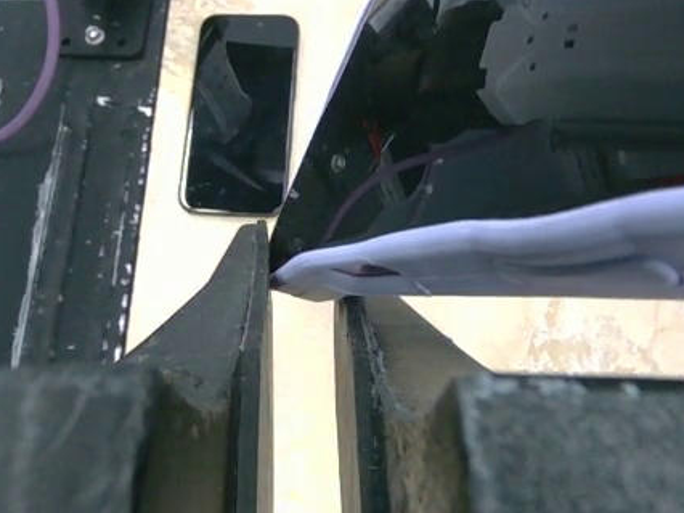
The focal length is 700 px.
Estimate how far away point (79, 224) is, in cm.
45.2
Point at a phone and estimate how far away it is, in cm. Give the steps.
Pixel: (235, 176)
Edges: (189, 110), (290, 117)
Size in the image = sqrt((290 - 189)^2 + (117 - 110)^2) = 101 px
Real size ≈ 7.0 cm
Depth = focal length * real size / size in the image = 700 * 7.0 / 101 = 48.5 cm
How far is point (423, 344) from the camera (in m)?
0.086
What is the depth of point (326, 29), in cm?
50.0
